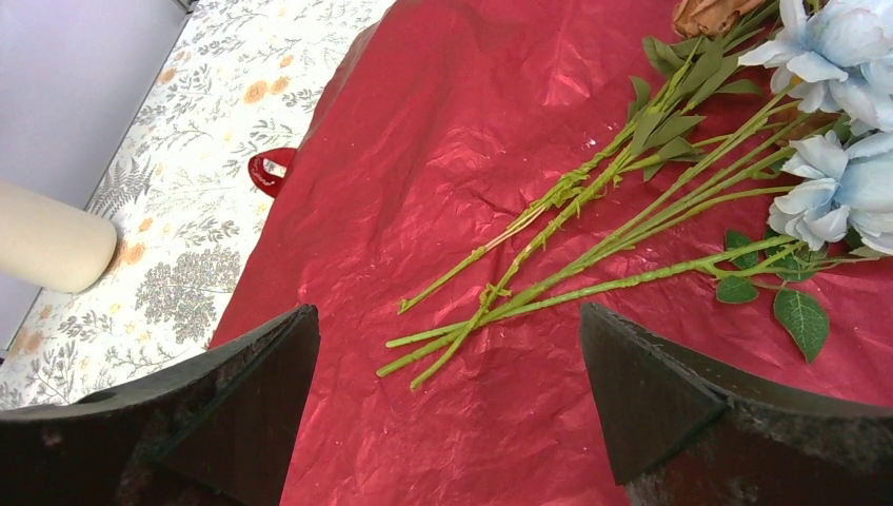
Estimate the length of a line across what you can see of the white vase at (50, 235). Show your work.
True size ≈ 9.4 cm
Edges: (33, 283), (62, 203)
Apparent size = √((62 - 33)² + (283 - 203)²) = 85 px
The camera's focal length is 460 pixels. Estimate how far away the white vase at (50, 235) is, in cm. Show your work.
Distance from the camera = focal length · true size / apparent size = 460 · 9.4 / 85 = 50.9 cm
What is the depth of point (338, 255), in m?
0.405
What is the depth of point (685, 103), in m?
0.309
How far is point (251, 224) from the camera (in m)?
0.473
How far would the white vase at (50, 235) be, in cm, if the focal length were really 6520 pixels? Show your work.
Distance from the camera = focal length · true size / apparent size = 6520 · 9.4 / 85 = 721.0 cm
